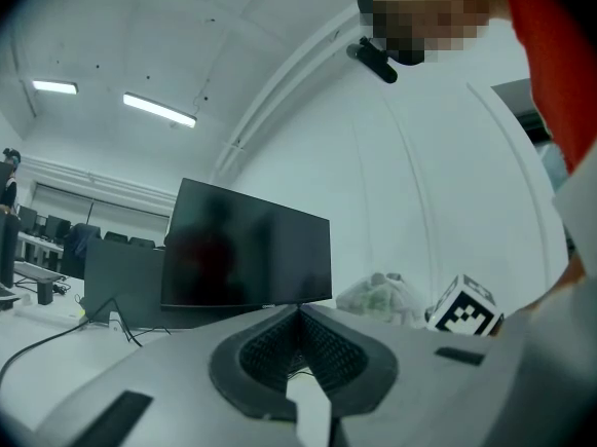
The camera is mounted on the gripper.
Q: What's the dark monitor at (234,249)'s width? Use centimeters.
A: I'd say 35.4 cm.
